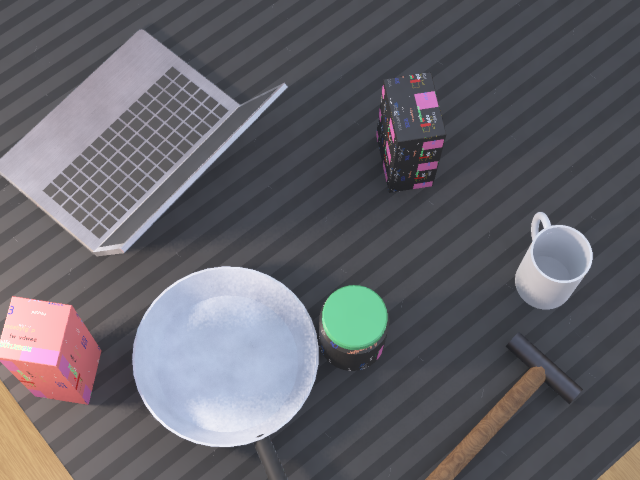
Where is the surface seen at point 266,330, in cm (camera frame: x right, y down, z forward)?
(-7.2, 12.1, 144.4)

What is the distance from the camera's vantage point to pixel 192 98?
5.121ft

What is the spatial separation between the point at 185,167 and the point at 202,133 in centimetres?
10.7

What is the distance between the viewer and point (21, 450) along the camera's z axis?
7.380ft

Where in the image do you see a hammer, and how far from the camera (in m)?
(509, 405), 1.389 m

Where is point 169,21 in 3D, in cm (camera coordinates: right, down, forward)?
(-22.7, -32.9, 162.3)

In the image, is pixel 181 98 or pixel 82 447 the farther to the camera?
pixel 181 98

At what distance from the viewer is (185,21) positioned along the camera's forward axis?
63.92 inches

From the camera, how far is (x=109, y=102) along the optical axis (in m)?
1.56

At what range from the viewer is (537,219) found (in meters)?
1.44

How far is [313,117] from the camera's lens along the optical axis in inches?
61.68

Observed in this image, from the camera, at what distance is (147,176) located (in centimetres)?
151.6

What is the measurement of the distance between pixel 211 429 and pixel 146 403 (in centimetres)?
9.3

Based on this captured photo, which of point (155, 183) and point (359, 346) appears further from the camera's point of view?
point (155, 183)

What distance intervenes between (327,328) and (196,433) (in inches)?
8.56

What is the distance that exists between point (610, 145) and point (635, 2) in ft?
0.82

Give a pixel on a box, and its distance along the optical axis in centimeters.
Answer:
[410,132], 138.0 centimeters

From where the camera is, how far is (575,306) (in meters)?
1.47
